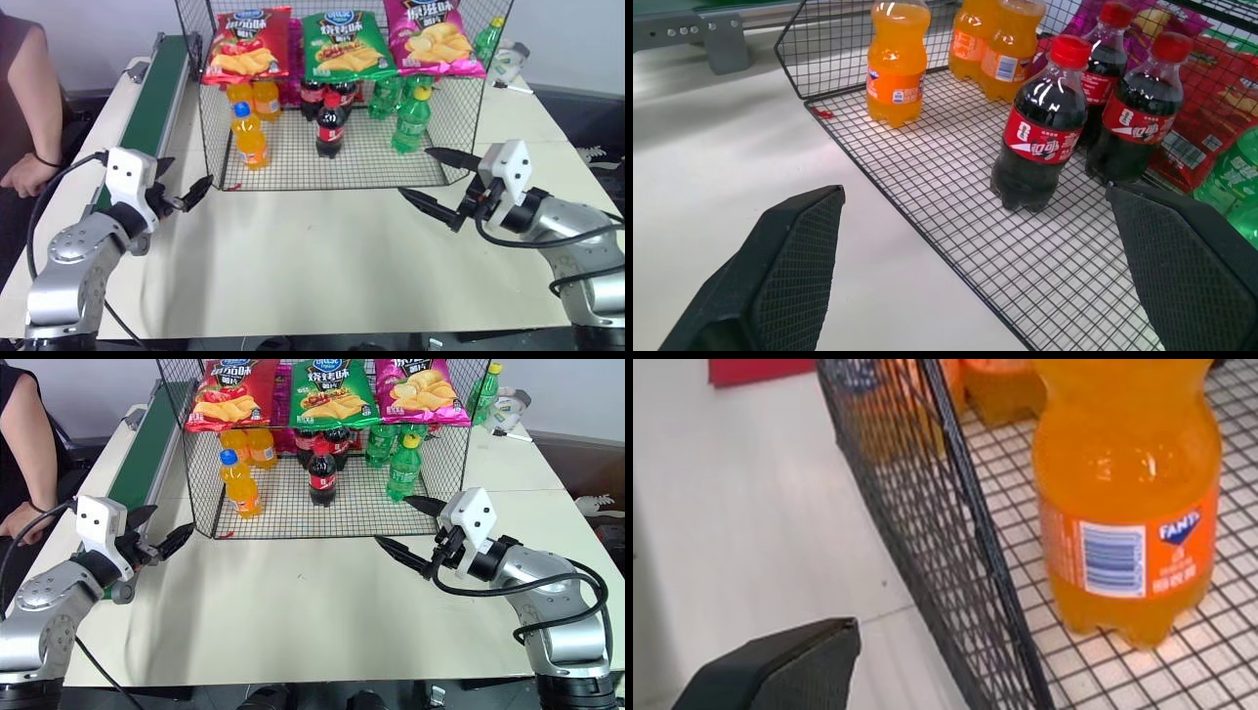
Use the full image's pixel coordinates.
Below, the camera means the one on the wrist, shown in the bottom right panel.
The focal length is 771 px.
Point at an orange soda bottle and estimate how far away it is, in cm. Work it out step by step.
Pixel: (1125, 402)
Edges: (1045, 397), (1206, 397)
Apparent span = 1206 - 1045 = 161 px
Actual span ≈ 4.9 cm
Distance = focal length · actual span / apparent span = 771 · 4.9 / 161 = 23.5 cm
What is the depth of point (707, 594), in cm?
32.3
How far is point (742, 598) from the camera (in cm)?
32.0
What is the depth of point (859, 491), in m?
0.367
